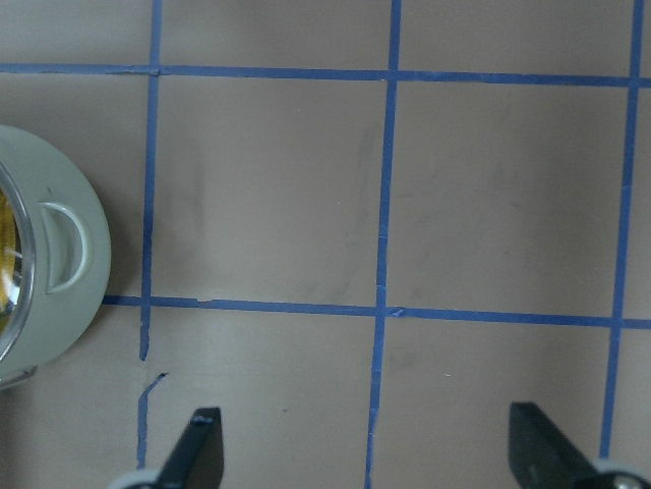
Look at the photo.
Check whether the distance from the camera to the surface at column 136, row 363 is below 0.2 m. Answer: Nope
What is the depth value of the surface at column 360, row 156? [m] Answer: 0.470 m
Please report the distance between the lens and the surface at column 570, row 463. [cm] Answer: 11.1 cm
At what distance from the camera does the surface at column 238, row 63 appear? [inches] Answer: 18.5 in
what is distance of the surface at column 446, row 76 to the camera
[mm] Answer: 460 mm
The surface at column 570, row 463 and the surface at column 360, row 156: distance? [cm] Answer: 38.6 cm
